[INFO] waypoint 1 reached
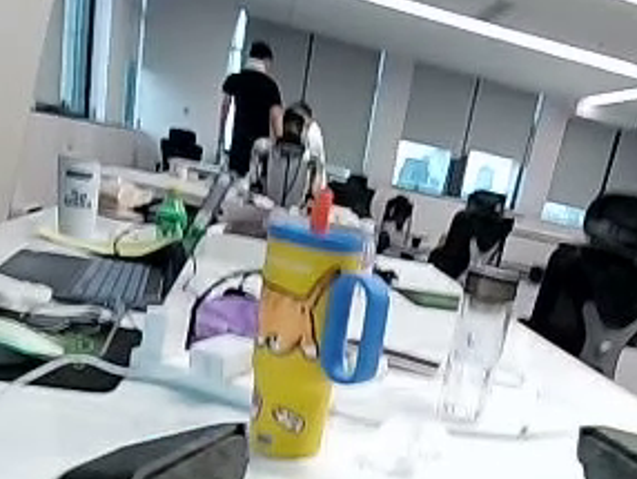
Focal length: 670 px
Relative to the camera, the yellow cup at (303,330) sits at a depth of 58.1 cm.
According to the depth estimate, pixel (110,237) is 160.0 cm from the camera.
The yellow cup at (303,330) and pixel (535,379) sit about 58.3 cm from each other.
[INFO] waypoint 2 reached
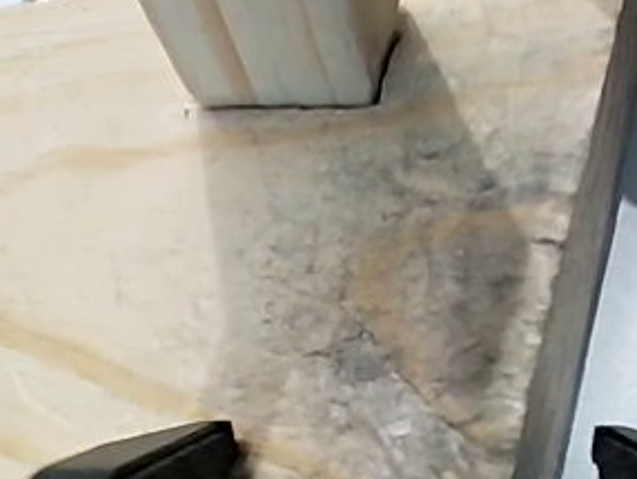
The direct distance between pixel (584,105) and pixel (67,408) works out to 9.5 cm.
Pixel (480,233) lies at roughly 10.0 cm from the camera.
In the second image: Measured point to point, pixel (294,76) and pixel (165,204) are 3.2 cm apart.
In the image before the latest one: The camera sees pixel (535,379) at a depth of 102.1 cm.
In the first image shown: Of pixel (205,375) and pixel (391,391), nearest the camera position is pixel (205,375).
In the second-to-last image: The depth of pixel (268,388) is 59.8 cm.
